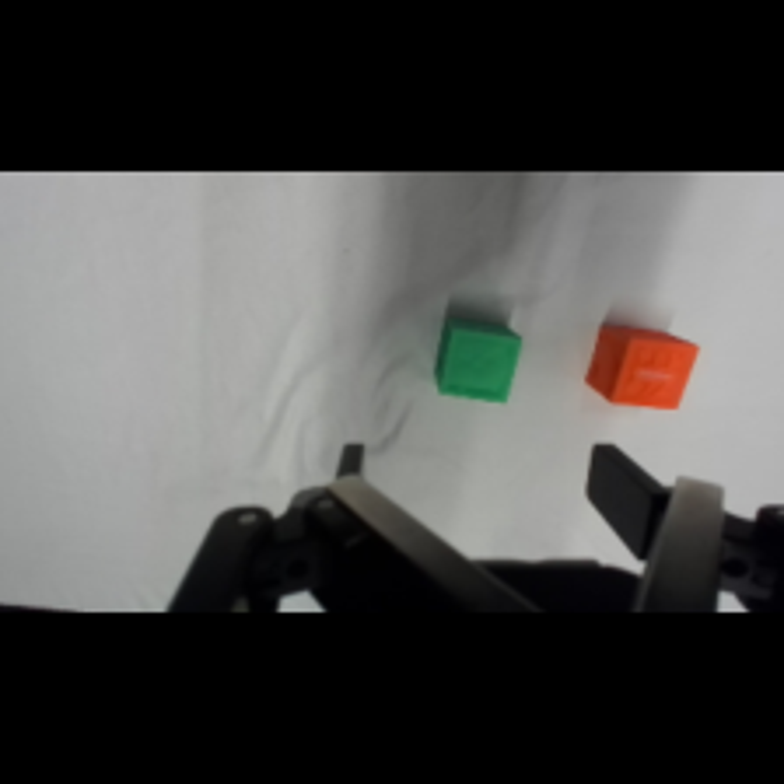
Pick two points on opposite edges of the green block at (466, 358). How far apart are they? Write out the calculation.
Real span ≈ 6.2 cm
Opposite edges: (438, 354), (514, 367)
Span in pixels = √((514 - 438)² + (367 - 354)²) = 77 px
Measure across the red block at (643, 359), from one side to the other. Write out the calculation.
Real span ≈ 5.9 cm
Opposite edges: (630, 404), (651, 334)
Span in pixels = √((651 - 630)² + (404 - 334)²) = 73 px
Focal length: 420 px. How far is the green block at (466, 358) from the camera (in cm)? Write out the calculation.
Distance from the camera = focal length · real span / span in pixels = 420 · 6.2 / 77 = 33.8 cm
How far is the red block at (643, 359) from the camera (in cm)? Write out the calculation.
Distance from the camera = focal length · real span / span in pixels = 420 · 5.9 / 73 = 33.9 cm
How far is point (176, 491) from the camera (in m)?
0.442
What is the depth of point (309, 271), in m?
0.367
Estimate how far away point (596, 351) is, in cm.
38.1
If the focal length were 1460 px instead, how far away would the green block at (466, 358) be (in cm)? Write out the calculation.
Distance from the camera = focal length · real span / span in pixels = 1460 · 6.2 / 77 = 117.6 cm
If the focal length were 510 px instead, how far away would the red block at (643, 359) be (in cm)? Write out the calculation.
Distance from the camera = focal length · real span / span in pixels = 510 · 5.9 / 73 = 41.2 cm
